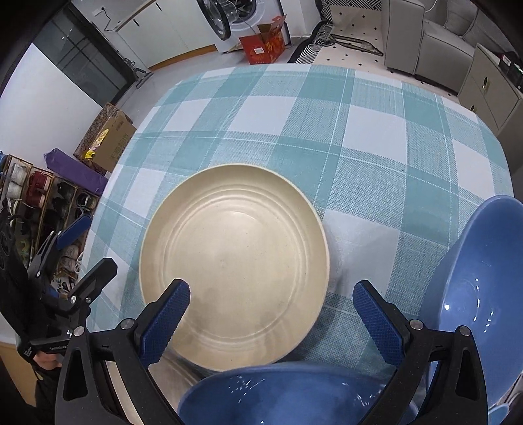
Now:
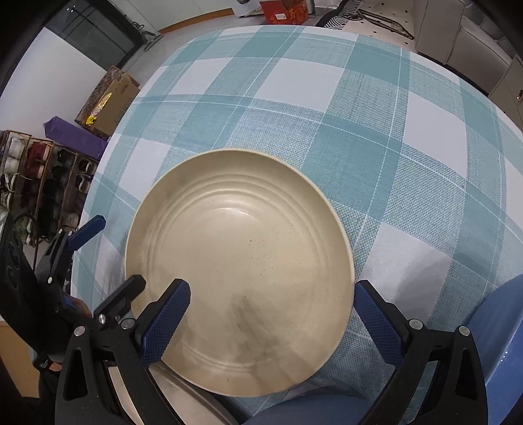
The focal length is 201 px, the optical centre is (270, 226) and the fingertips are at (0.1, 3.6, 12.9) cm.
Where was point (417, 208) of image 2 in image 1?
[357, 194]
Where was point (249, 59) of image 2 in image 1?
[224, 99]
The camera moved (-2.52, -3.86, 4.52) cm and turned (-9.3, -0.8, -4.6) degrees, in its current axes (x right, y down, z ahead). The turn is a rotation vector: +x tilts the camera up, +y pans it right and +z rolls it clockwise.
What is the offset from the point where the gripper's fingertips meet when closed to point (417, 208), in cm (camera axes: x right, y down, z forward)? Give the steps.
Same point in image 1: (357, 194)
Lens distortion: too large to triangulate
Depth by eye: about 12.7 cm
Right of the camera: about 11.5 cm
Down from the camera: about -1.4 cm
Offset = (right, down, depth) - fingertips = (11.5, -1.4, 12.7) - (0.1, 3.6, 12.9) = (11.4, -5.0, -0.2) cm
Is that point where the fingertips would close? no
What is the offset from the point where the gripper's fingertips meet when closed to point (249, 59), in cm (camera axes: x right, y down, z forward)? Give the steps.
Same point in image 1: (224, 99)
Lens distortion: too large to triangulate
Depth by eye: about 18.8 cm
Right of the camera: about -2.7 cm
Down from the camera: about -21.1 cm
Offset = (right, down, depth) - fingertips = (-2.7, -21.1, 18.8) - (0.1, 3.6, 12.9) = (-2.8, -24.7, 5.9) cm
Is that point where the fingertips would close? no
